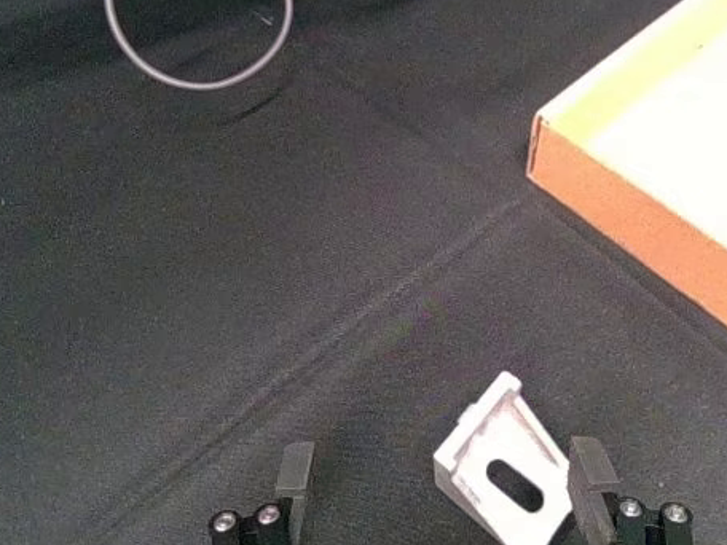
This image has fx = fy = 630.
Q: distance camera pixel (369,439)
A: Looks like 229 mm.
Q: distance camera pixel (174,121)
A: Looks like 316 mm.
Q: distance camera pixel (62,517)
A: Looks like 225 mm.
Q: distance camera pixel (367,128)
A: Looks like 303 mm.
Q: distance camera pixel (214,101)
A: Looks like 321 mm.
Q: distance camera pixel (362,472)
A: Looks like 223 mm.
